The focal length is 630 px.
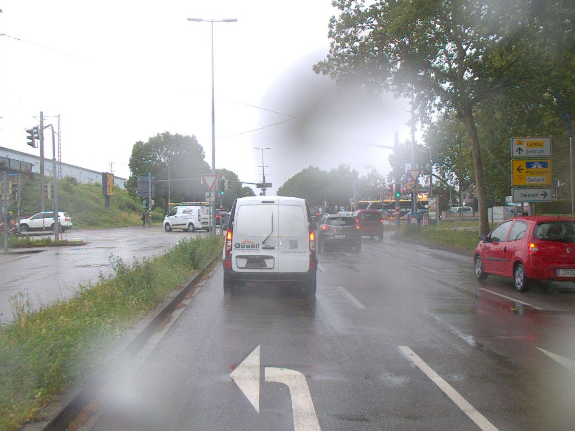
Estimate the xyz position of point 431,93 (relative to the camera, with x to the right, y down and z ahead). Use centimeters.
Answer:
(710, -572, 3136)

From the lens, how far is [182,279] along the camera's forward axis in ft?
37.6

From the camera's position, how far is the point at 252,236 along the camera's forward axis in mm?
11027

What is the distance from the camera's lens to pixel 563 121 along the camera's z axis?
2944cm

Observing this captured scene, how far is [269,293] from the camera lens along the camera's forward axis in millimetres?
11013

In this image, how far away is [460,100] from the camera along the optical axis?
26.8 metres

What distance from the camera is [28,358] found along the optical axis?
16.1 feet

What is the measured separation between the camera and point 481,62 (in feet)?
78.5

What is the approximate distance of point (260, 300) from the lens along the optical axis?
36.2ft

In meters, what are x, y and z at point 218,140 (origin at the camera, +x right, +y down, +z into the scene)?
(-3.10, -3.23, 28.41)

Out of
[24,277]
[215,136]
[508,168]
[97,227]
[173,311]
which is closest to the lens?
[173,311]

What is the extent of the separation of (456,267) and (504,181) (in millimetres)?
3473

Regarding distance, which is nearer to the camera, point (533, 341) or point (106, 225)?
point (533, 341)

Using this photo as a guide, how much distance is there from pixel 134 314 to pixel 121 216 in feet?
239

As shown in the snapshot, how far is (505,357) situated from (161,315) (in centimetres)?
1749

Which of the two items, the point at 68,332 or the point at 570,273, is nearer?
the point at 68,332

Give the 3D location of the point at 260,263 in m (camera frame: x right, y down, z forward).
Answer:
(-0.47, 0.81, 11.05)

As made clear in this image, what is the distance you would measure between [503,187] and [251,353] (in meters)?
15.7

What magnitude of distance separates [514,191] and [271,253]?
48.3 ft

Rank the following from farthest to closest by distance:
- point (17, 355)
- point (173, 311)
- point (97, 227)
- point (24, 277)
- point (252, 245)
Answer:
1. point (97, 227)
2. point (24, 277)
3. point (252, 245)
4. point (173, 311)
5. point (17, 355)

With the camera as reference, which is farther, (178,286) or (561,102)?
(561,102)

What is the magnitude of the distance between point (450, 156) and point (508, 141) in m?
2.11

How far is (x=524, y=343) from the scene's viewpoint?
7.66 m
